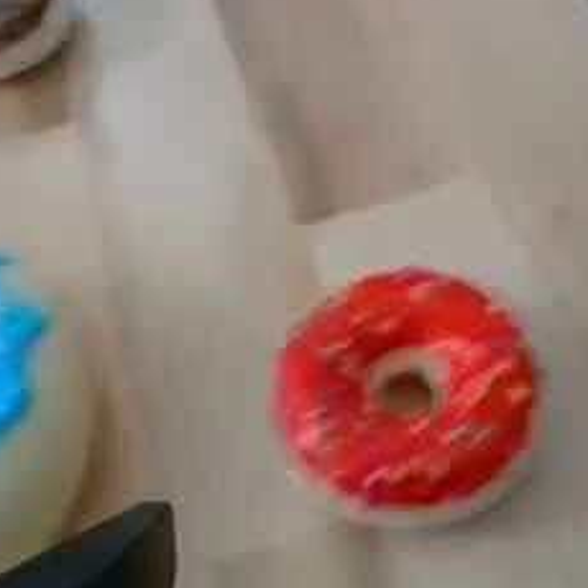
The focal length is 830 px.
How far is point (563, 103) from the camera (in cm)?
20.7
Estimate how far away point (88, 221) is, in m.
0.199
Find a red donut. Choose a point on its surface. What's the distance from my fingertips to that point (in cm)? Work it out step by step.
Where the fingertips would meet: pixel (452, 552), depth ≈ 11.0 cm
Red donut: pixel (415, 461), depth ≈ 13.9 cm
Ahead = object depth - fingertip depth = 13.9 - 11.0 = 2.9 cm
Right of the fingertips ≈ -0.3 cm
Down from the fingertips ≈ -1.0 cm
Total distance = sqrt(ahead^2 + right^2 + down^2) = sqrt(2.9^2 + (-0.3)^2 + (-1.0)^2) = 3.1 cm
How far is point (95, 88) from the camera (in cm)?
22.2
